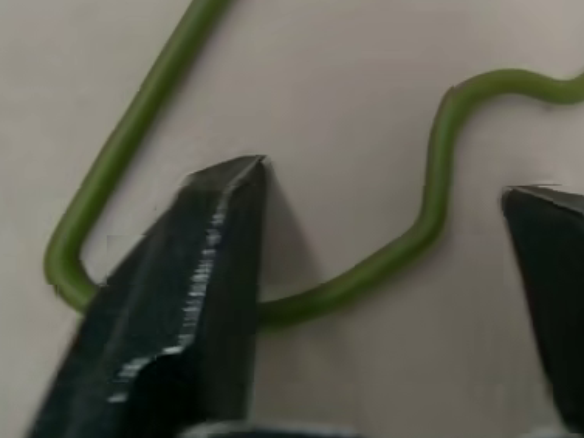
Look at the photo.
Taking depth into account, what's the distance between the surface at (547, 164) and the surface at (79, 113)? (in cm) Answer in a sentence.
Measured point to point, the surface at (547, 164) and the surface at (79, 113) are 8.0 centimetres apart.

Work out how far the surface at (499, 70) is from the camera's viewpoint. (in cm) Answer in a sentence.
From where the picture was taken, the surface at (499, 70) is about 10.5 centimetres away.

Based on this photo, what's the distance between the surface at (3, 25) and the surface at (432, 223)? (in cm) Answer in a sentence.
As the crow flies, the surface at (3, 25) to the surface at (432, 223) is 7.7 centimetres.

If you stretched a string from the surface at (288, 222) straight to the surface at (532, 318), how long would it be? (in cm) Answer in a sentence.
The distance of the surface at (288, 222) from the surface at (532, 318) is about 4.2 centimetres.

quick q: the surface at (79, 113) under 5 centimetres from the cam?
No

Could you estimate how far the surface at (3, 25) is from the camera? (in cm) Answer in a sentence.
Seen from the camera, the surface at (3, 25) lies at a depth of 10.0 centimetres.

